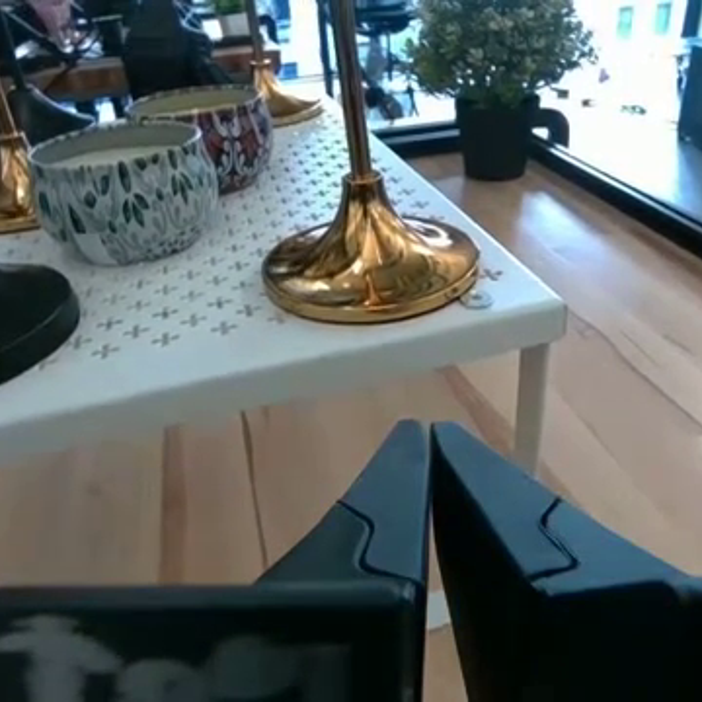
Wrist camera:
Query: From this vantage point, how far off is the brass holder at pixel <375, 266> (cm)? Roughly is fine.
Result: I'd say 17 cm.
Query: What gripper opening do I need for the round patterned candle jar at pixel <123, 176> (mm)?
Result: 58 mm wide.
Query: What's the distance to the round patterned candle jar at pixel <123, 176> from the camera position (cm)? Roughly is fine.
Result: Maybe 19 cm.
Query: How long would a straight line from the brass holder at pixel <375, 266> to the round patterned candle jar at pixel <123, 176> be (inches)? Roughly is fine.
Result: Roughly 3 in.
